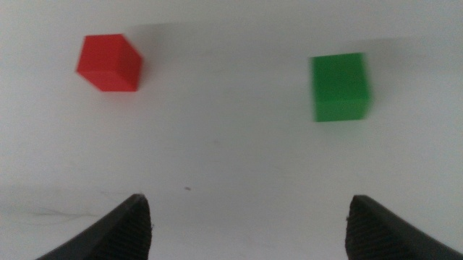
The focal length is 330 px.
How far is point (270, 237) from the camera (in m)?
0.314
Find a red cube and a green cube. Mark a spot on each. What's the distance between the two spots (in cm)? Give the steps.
Red cube: at (110, 61), depth ≈ 36.8 cm
Green cube: at (340, 79), depth ≈ 30.6 cm
Difference in the image plane ≈ 23.9 cm
Depth difference = 36.8 − 30.6 = 6.2 cm
Straight-line distance = √(difference in the image plane² + depth difference²) = √(23.9² + 6.2²) = 24.7 cm
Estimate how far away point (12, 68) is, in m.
0.475
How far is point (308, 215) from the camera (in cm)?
31.4
